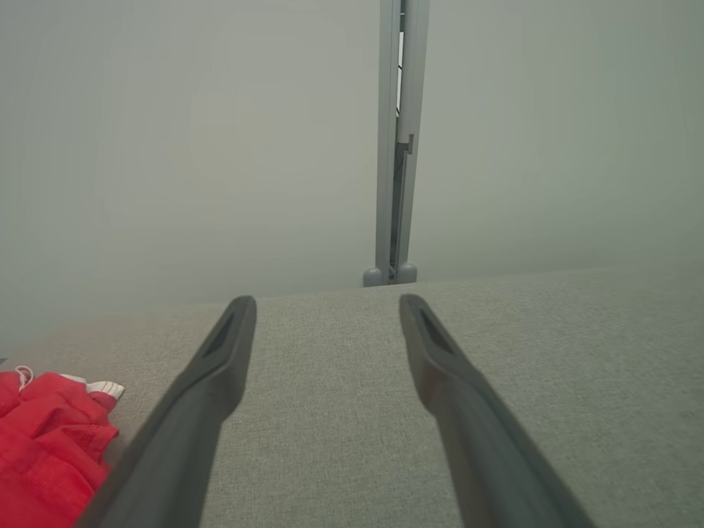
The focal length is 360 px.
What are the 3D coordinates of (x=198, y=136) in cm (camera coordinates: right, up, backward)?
(-26.0, 21.6, -60.5)

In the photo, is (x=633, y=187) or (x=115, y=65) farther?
(x=633, y=187)

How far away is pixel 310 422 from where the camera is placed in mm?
277

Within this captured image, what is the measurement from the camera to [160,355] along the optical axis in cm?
35.9

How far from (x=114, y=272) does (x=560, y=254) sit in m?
0.944

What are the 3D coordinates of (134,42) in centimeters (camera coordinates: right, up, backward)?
(-32.8, 33.6, -53.1)

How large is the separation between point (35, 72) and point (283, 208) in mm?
440

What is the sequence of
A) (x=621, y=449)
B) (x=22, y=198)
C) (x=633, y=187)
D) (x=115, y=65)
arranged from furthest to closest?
(x=633, y=187)
(x=22, y=198)
(x=115, y=65)
(x=621, y=449)

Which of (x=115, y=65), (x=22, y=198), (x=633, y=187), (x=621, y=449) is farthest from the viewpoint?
(x=633, y=187)

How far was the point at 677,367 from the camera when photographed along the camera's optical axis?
1.058 ft

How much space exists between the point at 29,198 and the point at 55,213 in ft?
0.156

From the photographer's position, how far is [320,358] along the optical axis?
34.4cm

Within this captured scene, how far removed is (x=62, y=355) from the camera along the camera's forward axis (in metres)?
0.374

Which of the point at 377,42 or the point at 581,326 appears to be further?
the point at 377,42

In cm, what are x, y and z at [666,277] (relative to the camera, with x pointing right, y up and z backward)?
(41.7, -1.8, -48.2)

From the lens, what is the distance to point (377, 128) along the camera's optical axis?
0.637 meters

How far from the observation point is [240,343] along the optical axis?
86 millimetres

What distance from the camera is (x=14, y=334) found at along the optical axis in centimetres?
75.0

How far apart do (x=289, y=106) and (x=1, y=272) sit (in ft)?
2.205

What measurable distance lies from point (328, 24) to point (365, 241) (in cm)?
37.2

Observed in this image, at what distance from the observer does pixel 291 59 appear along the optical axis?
1.870ft

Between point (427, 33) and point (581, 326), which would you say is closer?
point (581, 326)

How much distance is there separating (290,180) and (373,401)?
470 mm
